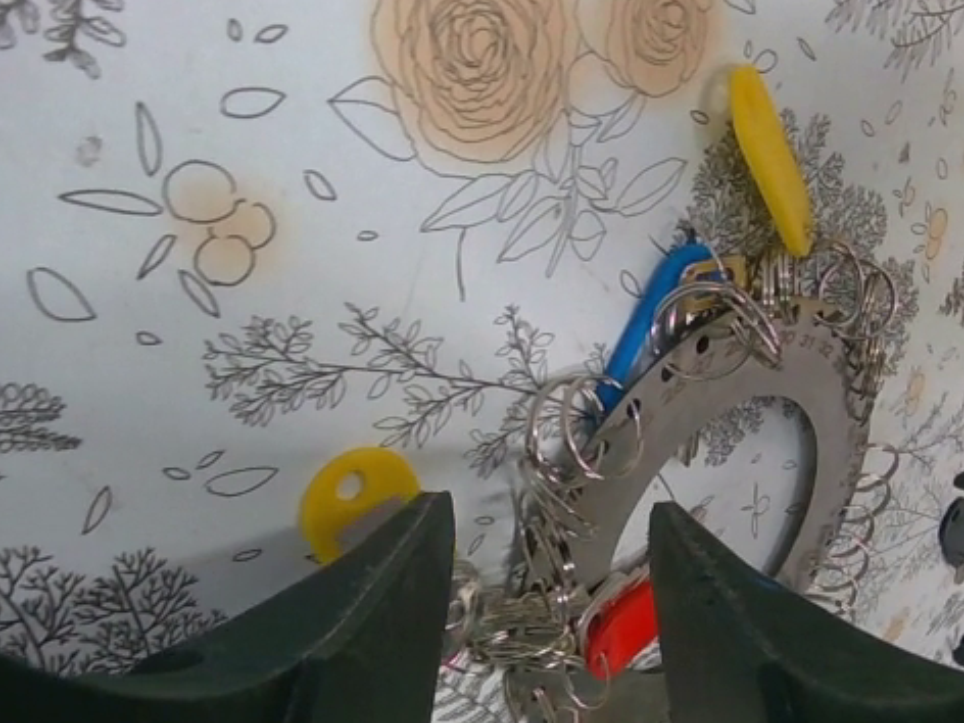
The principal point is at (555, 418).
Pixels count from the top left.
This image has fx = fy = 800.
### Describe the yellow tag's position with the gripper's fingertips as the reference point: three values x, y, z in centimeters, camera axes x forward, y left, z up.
[2.1, -4.7, 7.4]

